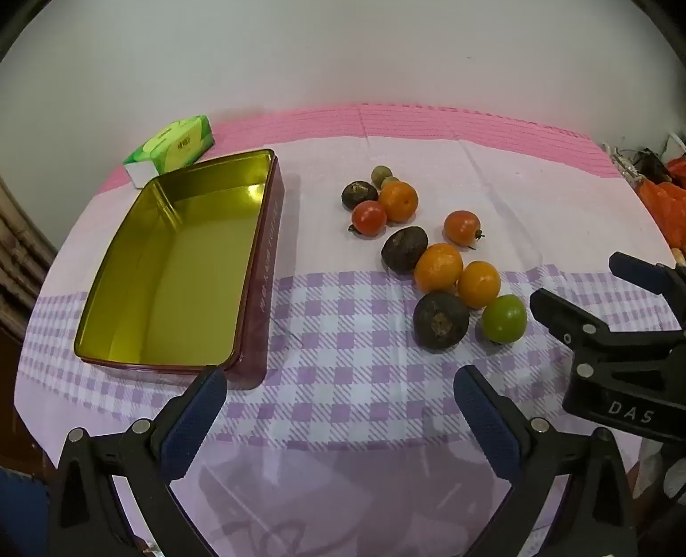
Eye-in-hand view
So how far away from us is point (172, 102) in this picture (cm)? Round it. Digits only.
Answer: 41
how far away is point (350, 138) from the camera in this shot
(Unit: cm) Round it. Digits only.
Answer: 38
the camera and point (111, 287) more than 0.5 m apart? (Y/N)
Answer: N
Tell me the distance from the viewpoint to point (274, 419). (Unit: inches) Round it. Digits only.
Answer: 7
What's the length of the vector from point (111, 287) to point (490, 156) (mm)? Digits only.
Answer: 533
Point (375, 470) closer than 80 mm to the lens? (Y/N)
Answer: N
